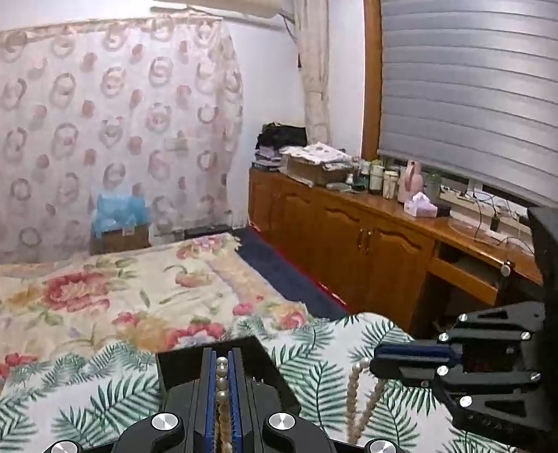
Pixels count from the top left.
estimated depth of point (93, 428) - 265 mm.
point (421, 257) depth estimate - 1373 mm.
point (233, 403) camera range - 83 mm.
